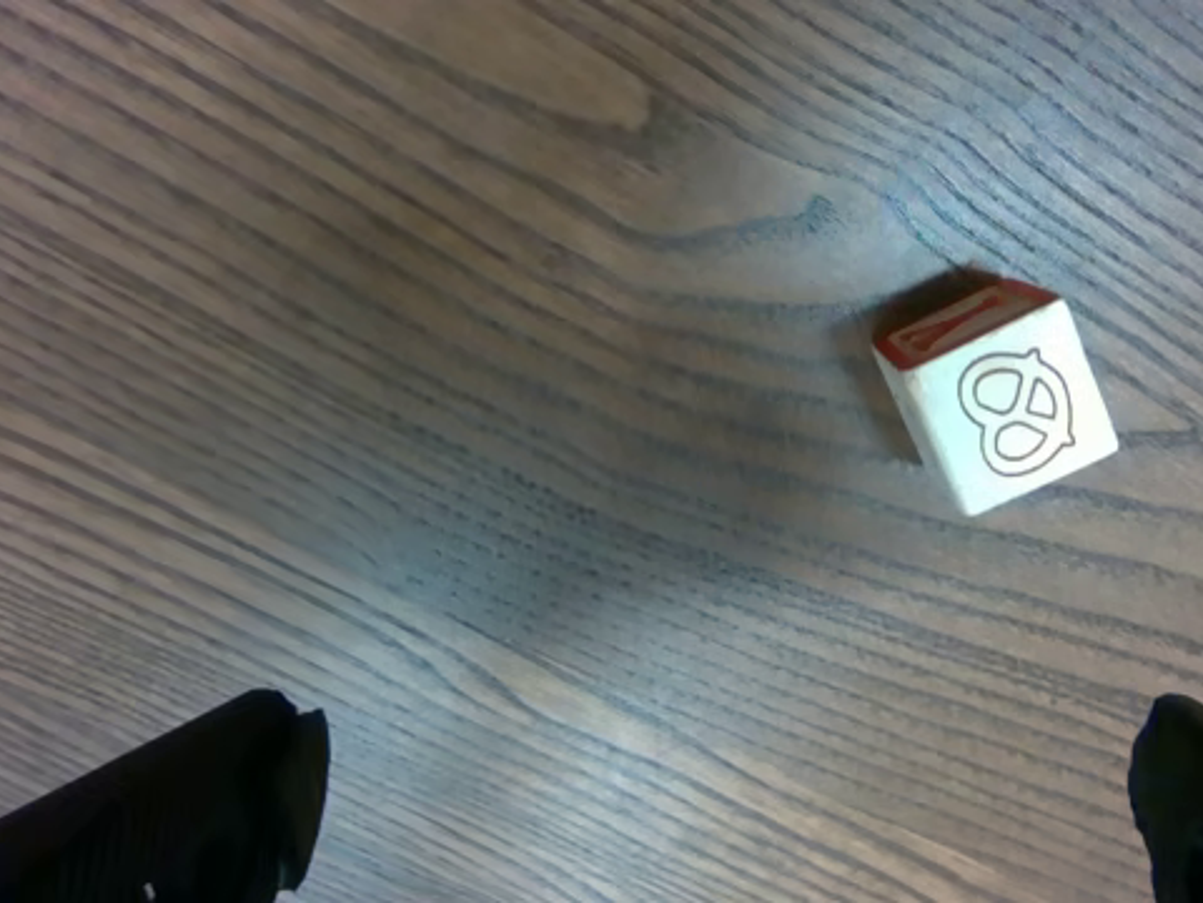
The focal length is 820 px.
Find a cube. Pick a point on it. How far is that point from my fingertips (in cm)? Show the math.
Where the fingertips would meet: at (691, 742), depth ≈ 9.5 cm
Cube: at (983, 364), depth ≈ 13.8 cm
Forward = object depth - fingertip depth = 13.8 - 9.5 = 4.3 cm
Right of the fingertips ≈ 4.9 cm
Down from the fingertips ≈ -4.9 cm
Total distance = sqrt(forward^2 + right^2 + down^2) = sqrt(4.3^2 + 4.9^2 + (-4.9)^2) = 8.2 cm
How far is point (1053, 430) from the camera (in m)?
0.141
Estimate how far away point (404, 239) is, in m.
0.163
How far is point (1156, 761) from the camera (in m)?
0.085
